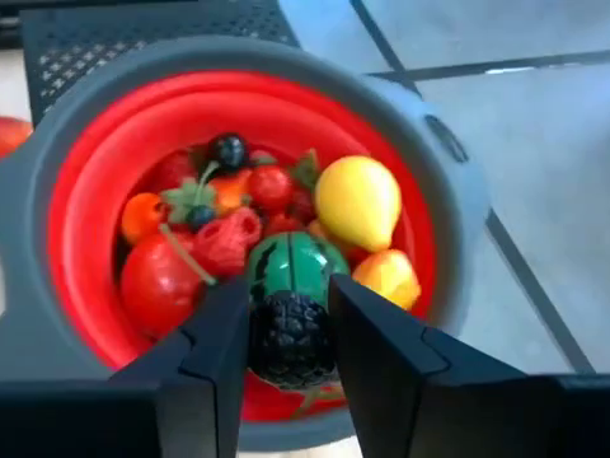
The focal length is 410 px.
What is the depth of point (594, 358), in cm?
135.4
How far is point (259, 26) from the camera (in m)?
0.352
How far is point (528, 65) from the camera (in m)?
2.029
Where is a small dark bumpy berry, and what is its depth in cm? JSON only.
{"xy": [291, 354], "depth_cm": 9.5}
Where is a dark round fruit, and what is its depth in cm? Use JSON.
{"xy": [226, 146], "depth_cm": 22.7}
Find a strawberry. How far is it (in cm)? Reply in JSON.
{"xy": [226, 237], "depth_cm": 18.8}
